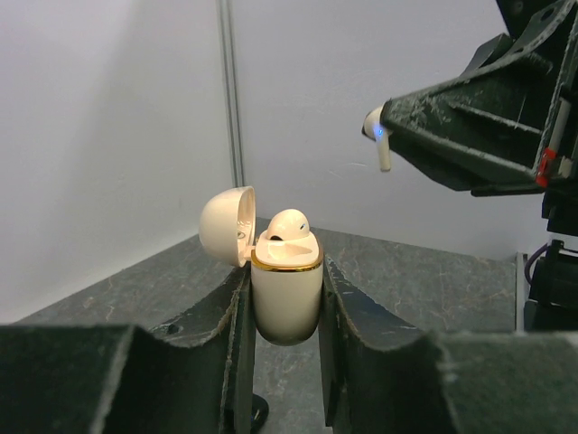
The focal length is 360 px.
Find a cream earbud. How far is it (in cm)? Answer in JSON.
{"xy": [374, 130], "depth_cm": 17.6}
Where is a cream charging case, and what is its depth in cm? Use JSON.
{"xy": [285, 266], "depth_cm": 10.8}
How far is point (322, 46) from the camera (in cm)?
81.1
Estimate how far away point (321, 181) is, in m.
0.92
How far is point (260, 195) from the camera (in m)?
1.03
